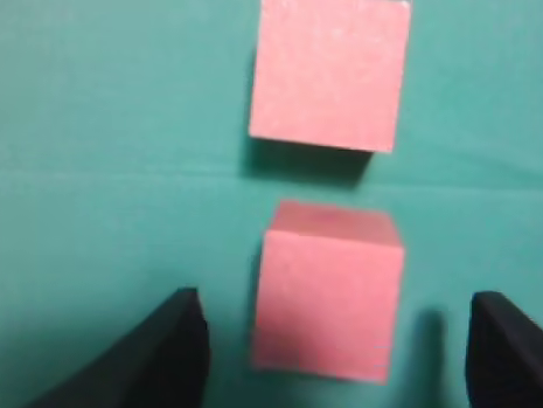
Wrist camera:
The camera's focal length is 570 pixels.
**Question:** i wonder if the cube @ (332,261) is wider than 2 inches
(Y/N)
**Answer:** N

